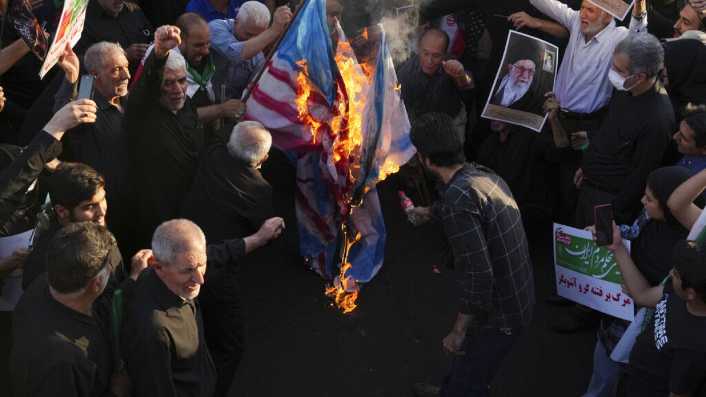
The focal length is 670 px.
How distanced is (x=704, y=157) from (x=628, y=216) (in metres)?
0.81

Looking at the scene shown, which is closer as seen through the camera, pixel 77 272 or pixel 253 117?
pixel 77 272

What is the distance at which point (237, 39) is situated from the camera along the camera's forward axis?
6301mm

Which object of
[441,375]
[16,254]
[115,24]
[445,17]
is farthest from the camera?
[445,17]

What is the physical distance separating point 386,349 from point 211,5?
3.97 metres

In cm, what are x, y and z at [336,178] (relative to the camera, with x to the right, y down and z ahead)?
(-13, -16, 550)

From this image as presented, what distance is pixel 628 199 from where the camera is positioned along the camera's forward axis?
5055mm

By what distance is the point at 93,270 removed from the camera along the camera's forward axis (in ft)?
9.94

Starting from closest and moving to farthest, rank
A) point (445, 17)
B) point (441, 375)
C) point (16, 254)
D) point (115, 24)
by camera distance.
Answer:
point (16, 254) < point (441, 375) < point (115, 24) < point (445, 17)

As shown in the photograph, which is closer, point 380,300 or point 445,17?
point 380,300

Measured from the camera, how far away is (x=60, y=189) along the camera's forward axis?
3.62 meters

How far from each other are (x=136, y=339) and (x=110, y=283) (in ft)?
1.82

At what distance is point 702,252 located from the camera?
124 inches

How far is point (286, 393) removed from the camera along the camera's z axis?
15.4ft

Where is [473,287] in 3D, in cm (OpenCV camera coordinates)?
(65, 49, 367)

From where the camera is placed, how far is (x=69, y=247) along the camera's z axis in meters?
3.01

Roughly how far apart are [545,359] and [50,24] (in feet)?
16.9

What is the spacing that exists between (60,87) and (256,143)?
4.66 feet

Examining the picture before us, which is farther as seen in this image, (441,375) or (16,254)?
(441,375)

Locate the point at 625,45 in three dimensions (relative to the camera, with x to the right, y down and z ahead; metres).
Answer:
(1.99, -1.12, 4.94)

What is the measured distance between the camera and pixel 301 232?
5.92m

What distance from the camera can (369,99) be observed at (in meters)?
5.37

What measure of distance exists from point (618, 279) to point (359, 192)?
2144mm
